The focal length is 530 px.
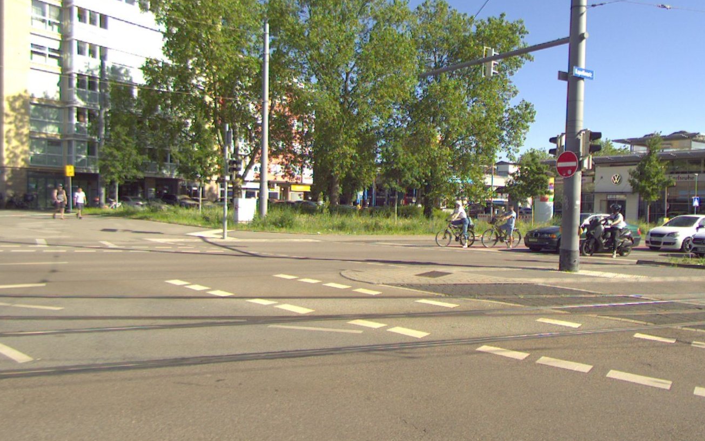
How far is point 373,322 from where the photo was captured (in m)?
7.09

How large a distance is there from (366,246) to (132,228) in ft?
39.2

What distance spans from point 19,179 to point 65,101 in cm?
730

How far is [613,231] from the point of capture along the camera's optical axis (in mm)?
17042

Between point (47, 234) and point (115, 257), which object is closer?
point (115, 257)

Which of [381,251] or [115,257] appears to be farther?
[381,251]

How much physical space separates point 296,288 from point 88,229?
724 inches

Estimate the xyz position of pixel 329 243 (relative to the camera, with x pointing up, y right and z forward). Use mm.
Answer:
(-900, -897, 21765)

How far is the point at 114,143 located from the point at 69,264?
27.5m

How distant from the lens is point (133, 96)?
167ft

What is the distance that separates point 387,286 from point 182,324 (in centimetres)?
408

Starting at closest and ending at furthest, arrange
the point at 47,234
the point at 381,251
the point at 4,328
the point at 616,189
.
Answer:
the point at 4,328
the point at 381,251
the point at 47,234
the point at 616,189

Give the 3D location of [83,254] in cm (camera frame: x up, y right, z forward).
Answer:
(-86, -714, 1474)

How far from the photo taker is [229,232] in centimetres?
2466

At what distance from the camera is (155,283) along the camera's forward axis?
9739 mm

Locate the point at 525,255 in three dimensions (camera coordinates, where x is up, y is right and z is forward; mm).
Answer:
(-1089, 5654, 16958)

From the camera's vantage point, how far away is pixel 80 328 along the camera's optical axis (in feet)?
21.2

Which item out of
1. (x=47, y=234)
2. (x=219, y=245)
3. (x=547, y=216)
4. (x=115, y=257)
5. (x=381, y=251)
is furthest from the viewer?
(x=547, y=216)

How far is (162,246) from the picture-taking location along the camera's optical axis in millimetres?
18447

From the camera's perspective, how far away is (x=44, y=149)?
1847 inches

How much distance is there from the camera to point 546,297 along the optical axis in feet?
29.6

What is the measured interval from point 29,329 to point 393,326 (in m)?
4.28

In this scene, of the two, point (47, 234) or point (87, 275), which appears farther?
point (47, 234)
